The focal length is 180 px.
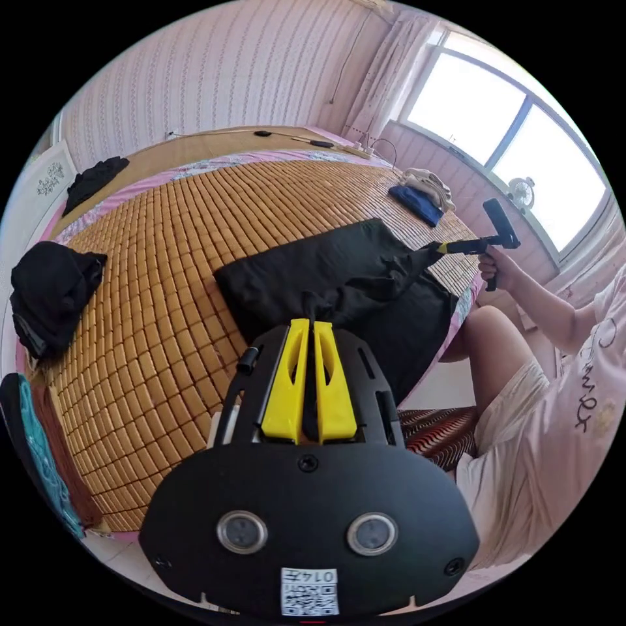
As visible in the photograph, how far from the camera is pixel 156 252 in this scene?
0.28 m

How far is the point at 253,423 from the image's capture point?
6.0 centimetres

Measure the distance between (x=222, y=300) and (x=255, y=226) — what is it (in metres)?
0.20

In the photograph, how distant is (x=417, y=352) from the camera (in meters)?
0.31

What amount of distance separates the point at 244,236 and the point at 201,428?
1.185 feet

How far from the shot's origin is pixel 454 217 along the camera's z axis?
33.27 inches

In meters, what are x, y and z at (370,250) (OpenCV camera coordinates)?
(0.129, -0.164, 0.408)

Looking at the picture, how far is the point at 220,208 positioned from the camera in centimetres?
37.7

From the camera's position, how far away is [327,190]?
1.748 ft

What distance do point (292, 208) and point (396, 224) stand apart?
1.143ft

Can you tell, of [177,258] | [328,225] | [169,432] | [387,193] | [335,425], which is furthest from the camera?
[387,193]

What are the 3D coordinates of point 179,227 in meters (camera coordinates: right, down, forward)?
(-0.314, -0.211, 0.320)

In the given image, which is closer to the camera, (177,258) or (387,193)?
(177,258)

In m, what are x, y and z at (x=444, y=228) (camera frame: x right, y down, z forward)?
(0.605, -0.424, 0.674)

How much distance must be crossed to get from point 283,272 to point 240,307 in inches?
4.08

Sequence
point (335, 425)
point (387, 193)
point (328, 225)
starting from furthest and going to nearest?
point (387, 193)
point (328, 225)
point (335, 425)

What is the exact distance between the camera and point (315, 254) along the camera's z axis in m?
0.36

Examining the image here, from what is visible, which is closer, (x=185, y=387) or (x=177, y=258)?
(x=185, y=387)

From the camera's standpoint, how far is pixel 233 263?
0.31 meters

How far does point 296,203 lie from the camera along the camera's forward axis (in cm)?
45.2

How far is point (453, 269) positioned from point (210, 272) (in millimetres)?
710

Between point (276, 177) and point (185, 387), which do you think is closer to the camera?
point (185, 387)

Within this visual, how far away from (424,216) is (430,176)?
0.27 meters
